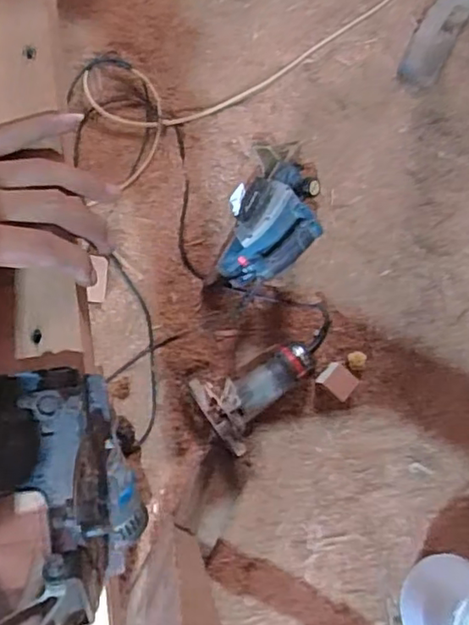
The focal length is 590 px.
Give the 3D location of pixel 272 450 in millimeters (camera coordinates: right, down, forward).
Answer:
(63, 247, 1179)

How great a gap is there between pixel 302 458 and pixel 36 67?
0.953 m

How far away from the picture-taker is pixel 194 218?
3.938ft

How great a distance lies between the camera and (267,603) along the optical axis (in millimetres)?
1149

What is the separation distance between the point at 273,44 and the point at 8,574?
118.5 centimetres

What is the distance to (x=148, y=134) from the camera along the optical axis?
1.207 meters

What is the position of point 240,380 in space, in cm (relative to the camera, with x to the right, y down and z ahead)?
(0.6, 11.6, 112.9)

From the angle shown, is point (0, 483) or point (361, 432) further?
point (361, 432)

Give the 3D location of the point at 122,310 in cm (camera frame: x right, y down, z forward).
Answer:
(-22.6, -1.1, 116.7)

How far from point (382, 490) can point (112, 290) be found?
0.625 metres

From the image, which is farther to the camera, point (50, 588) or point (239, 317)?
point (239, 317)

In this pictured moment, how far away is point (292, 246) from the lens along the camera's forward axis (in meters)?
1.104

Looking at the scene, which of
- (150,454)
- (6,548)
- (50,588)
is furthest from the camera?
(150,454)

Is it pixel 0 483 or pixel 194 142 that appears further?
pixel 194 142

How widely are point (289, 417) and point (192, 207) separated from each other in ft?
1.478

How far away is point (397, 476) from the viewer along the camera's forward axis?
118.4 cm

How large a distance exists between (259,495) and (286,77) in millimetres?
839

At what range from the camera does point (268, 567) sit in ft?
3.789

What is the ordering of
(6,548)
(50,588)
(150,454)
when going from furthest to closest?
(150,454) → (6,548) → (50,588)

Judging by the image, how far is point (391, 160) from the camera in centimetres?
125.2

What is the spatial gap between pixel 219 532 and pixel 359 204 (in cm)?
68.2

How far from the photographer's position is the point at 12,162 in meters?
0.341

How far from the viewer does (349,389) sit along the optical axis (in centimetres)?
116.7
